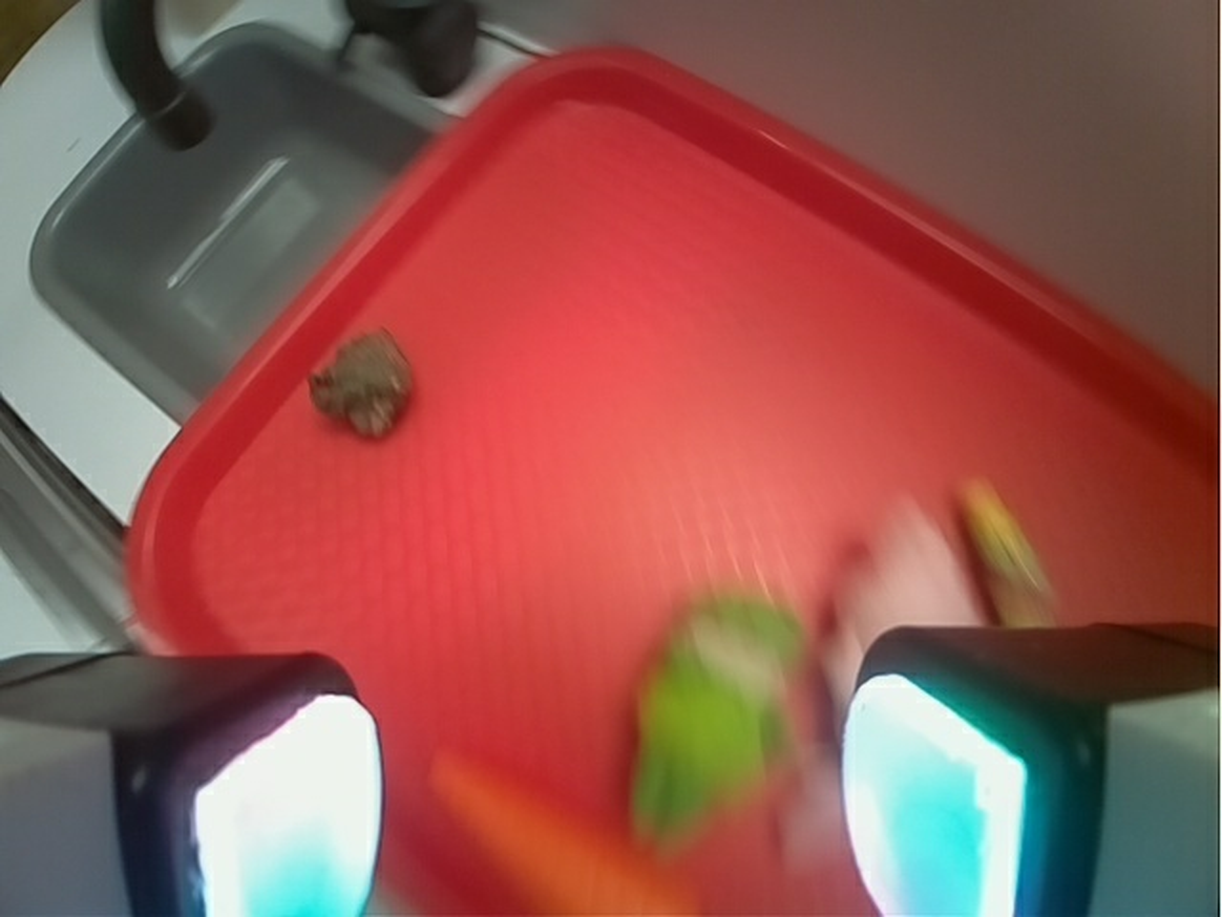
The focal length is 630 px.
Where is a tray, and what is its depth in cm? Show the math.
Location: (694, 342)
Opposite edges: (388, 875), (958, 229)
Span in pixels = √((958 - 388)² + (875 - 229)²) = 862 px
Actual span ≈ 30.5 cm
Depth = focal length · actual span / span in pixels = 630 · 30.5 / 862 = 22.3 cm
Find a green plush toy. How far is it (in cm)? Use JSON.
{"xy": [739, 740], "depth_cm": 19.4}
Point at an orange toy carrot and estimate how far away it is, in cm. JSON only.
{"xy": [566, 868], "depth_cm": 18.1}
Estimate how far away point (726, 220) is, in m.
0.249
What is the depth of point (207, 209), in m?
0.281
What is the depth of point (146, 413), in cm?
25.7
